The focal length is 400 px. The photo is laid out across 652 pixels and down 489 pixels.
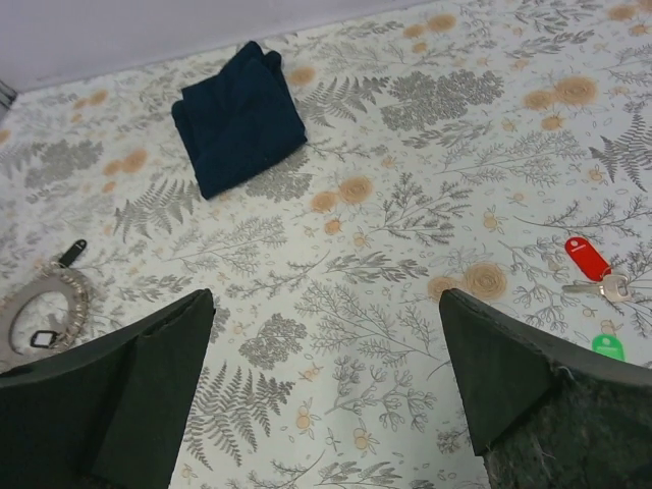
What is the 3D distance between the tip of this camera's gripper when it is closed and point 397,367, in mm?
251

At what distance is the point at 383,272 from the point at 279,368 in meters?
0.145

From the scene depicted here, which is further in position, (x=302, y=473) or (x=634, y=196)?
(x=634, y=196)

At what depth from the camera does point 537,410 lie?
82 mm

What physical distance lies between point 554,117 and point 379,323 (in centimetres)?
31.1

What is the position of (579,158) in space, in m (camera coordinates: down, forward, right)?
(-0.097, 0.422, 0.266)

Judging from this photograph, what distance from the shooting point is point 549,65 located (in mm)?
488

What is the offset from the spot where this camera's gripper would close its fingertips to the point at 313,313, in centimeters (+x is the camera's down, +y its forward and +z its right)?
(4.9, 27.2, -1.7)

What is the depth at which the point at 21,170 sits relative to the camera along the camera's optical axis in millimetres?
686

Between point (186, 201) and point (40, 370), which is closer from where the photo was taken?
point (40, 370)

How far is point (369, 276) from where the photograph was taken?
42.3 cm

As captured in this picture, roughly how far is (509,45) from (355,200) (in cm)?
30.0

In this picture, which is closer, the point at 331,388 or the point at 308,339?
the point at 331,388

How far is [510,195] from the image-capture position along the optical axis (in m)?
0.422

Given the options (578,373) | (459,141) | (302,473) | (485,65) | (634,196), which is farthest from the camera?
(485,65)

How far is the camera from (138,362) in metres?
0.091

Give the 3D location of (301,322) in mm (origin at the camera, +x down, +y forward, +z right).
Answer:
(77, 420, -30)

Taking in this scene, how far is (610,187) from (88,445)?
0.472m

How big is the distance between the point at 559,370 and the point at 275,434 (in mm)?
348

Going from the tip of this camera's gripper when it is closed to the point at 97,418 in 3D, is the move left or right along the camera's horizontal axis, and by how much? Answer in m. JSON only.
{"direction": "left", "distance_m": 0.044}

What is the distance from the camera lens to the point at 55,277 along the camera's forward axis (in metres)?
0.545

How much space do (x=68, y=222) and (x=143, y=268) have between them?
0.182m

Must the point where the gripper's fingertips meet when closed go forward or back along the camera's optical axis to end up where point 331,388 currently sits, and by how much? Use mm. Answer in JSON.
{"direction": "forward", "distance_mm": 231}

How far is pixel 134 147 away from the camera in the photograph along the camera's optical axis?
2.070 feet

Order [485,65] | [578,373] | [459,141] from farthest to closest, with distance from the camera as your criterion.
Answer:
[485,65] > [459,141] > [578,373]

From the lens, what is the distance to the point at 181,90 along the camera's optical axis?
0.614m

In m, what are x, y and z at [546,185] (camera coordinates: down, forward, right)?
(-0.067, 0.417, 0.228)
